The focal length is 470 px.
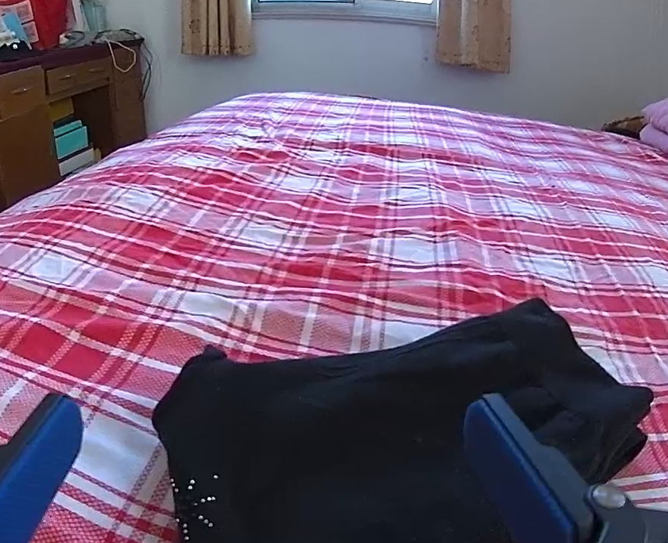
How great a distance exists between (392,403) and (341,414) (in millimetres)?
30

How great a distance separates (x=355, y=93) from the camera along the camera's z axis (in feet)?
7.28

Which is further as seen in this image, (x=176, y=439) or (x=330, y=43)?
(x=330, y=43)

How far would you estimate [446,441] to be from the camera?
237 mm

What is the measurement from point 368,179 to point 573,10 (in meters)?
2.00

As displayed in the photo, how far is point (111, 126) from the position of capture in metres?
2.05

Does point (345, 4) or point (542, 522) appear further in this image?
point (345, 4)

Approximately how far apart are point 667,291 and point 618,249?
10.4 centimetres

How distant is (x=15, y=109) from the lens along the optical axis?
136.5 centimetres

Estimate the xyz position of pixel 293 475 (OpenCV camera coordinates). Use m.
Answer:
(-0.018, 0.099, 0.209)

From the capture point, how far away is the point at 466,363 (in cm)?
27.1

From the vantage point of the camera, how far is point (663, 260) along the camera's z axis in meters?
0.51

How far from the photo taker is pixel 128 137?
7.220ft

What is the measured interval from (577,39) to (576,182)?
1.68 m

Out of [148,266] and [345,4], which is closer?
[148,266]

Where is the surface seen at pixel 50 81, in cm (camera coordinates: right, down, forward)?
(-116.0, -80.2, 154.6)

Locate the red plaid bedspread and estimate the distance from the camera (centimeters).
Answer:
[361,217], 55.8 centimeters

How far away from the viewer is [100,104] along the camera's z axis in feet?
6.50

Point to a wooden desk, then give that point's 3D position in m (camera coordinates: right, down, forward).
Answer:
[21,119], at (-1.188, -0.593, 1.413)
